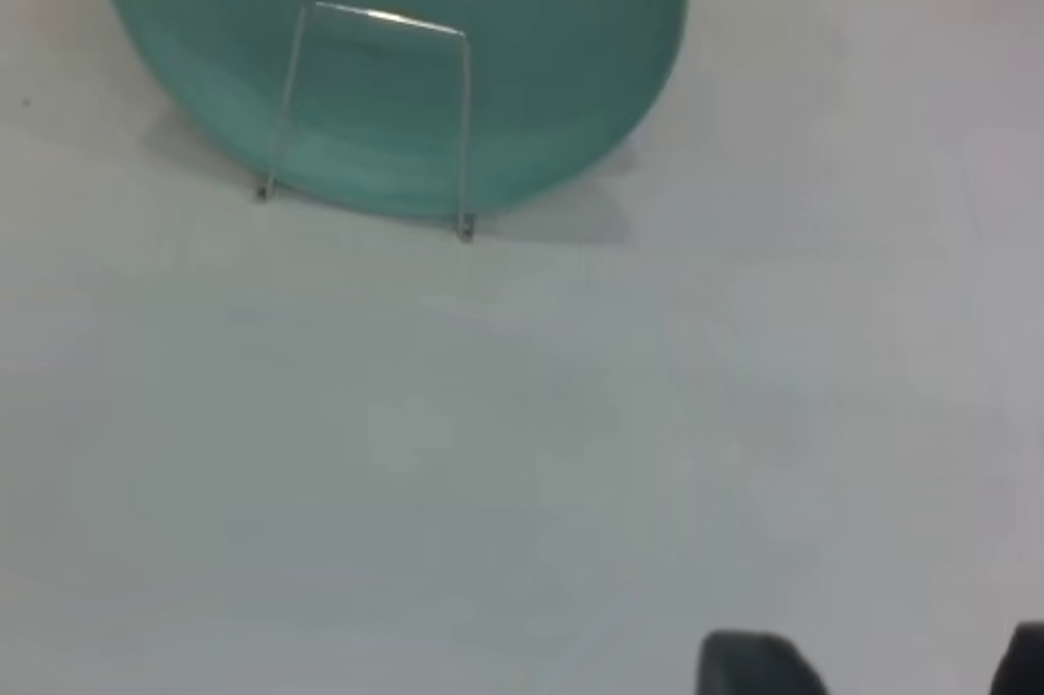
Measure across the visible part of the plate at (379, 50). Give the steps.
Actual size ≈ 20.8 cm
Edges: (137, 50), (678, 50)
Size in pixels = 678 - 137 = 541 px
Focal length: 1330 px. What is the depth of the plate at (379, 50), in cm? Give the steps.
Distance = focal length * actual size / size in pixels = 1330 * 20.8 / 541 = 51.1 cm
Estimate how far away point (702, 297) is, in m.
0.53
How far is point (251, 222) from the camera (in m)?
0.54
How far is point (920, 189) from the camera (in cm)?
57.0
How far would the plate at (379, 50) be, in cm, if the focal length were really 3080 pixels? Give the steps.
Distance = focal length * actual size / size in pixels = 3080 * 20.8 / 541 = 118.4 cm
